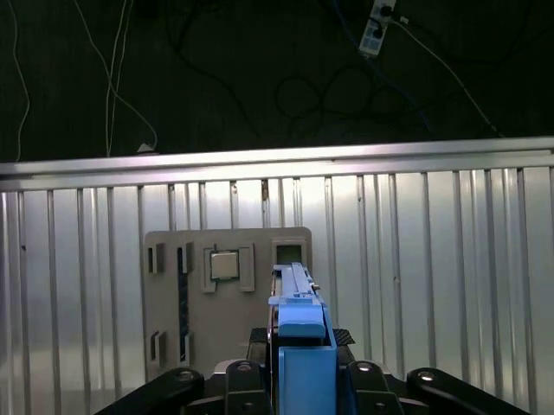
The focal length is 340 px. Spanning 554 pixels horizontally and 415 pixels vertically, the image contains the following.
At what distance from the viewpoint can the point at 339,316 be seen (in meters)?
0.428

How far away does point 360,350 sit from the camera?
1.403 ft

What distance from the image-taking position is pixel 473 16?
4.153ft

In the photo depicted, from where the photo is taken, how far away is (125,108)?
4.239 ft

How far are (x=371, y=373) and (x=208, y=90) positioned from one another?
130.5 cm

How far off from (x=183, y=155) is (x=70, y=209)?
6.44 inches

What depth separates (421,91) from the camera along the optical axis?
126.0 cm

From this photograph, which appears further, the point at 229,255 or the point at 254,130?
the point at 254,130

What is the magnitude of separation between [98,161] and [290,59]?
1.012 metres

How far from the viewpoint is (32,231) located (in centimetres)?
44.0

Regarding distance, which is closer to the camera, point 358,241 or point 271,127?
point 358,241

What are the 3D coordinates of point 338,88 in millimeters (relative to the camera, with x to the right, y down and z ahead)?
(231, -459, 1264)

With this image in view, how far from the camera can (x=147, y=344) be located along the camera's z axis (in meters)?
0.406

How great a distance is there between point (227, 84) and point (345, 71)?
0.442m

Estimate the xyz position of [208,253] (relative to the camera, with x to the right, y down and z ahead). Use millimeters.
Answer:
(-82, 50, 417)

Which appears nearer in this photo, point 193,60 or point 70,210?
point 70,210

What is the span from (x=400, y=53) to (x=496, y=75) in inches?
14.41

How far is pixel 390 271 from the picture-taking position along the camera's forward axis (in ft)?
1.407

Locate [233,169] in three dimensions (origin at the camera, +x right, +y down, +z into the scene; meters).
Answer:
(-0.054, -0.054, 0.438)

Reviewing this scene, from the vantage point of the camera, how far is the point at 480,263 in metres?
0.426

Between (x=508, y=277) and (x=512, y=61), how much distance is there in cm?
120.5
